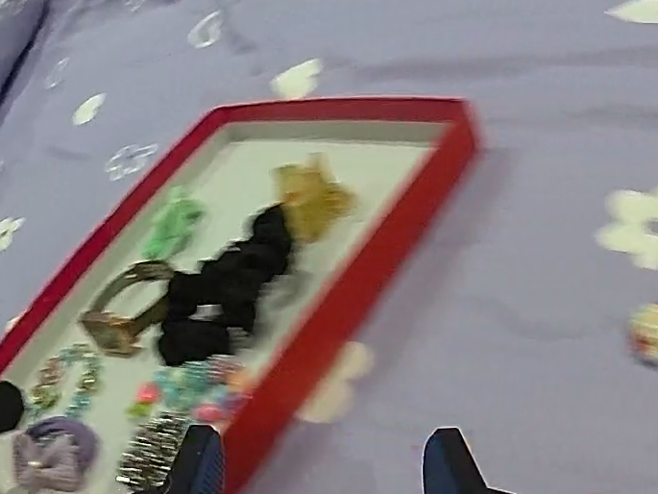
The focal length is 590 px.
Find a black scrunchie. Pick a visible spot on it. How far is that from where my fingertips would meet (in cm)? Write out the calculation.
Where the fingertips would meet: pixel (322, 451), depth ≈ 12.9 cm
Black scrunchie: pixel (232, 282), depth ≈ 26.3 cm
Forward = object depth − fingertip depth = 26.3 − 12.9 = 13.4 cm
Right of the fingertips ≈ -3.9 cm
Down from the fingertips ≈ -3.9 cm
Total distance = √(forward² + right² + down²) = √(13.4² + (-3.9)² + (-3.9)²) = 14.5 cm
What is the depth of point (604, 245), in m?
0.213
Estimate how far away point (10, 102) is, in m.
0.667
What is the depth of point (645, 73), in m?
0.247
